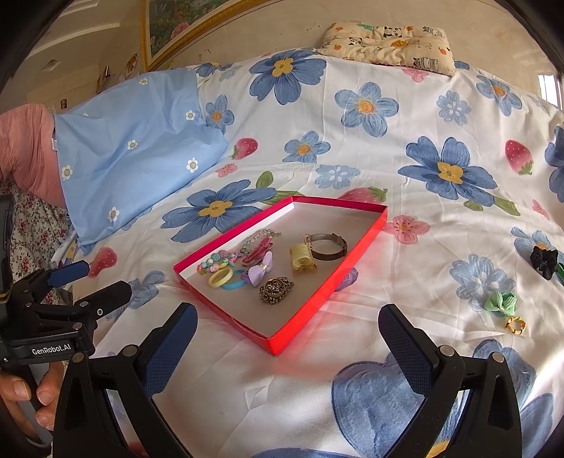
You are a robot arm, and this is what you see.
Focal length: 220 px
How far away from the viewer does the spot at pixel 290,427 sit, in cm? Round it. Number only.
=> 11
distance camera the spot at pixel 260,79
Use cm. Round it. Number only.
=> 58
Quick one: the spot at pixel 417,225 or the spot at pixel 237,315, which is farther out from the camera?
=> spot at pixel 417,225
